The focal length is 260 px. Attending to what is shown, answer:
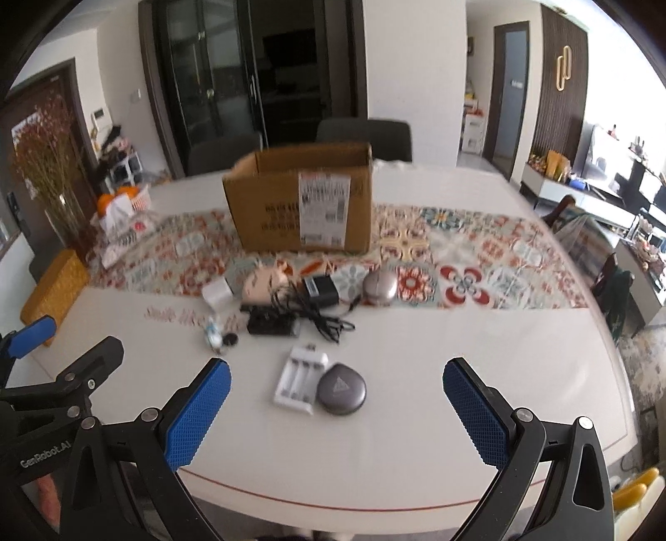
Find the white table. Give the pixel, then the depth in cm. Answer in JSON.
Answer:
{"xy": [458, 333], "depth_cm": 32.1}

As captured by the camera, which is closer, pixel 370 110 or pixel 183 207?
pixel 183 207

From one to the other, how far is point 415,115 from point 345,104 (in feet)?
1.620

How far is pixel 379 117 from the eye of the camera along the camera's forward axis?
1306 millimetres

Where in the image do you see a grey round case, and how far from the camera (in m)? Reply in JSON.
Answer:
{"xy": [342, 389], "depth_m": 0.258}

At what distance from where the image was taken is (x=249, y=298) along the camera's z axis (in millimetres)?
347

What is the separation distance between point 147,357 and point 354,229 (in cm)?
39.6

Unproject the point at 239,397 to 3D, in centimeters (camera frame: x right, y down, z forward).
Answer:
(-11.9, 13.5, 27.8)

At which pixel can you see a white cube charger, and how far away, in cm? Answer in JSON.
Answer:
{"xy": [217, 294], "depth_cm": 35.7}

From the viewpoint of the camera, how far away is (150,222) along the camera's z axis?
0.550 m

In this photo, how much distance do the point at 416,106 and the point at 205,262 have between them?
1489mm

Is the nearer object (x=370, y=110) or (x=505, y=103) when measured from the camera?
(x=370, y=110)

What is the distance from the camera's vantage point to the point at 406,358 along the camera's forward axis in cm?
30.4

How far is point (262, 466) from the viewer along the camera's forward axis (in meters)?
0.220

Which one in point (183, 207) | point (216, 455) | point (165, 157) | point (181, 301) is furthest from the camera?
point (165, 157)

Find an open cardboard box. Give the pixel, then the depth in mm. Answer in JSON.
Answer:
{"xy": [304, 204], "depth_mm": 376}

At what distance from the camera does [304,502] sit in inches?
7.56

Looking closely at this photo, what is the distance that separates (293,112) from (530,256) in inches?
138.23

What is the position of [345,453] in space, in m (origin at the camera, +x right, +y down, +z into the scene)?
(0.010, 0.176, 0.230)

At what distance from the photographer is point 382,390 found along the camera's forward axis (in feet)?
0.909

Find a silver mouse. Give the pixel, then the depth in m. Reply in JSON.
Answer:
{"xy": [380, 286], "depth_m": 0.352}

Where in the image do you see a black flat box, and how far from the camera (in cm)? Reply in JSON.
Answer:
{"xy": [271, 325], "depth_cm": 32.5}

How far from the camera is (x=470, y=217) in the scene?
513 millimetres
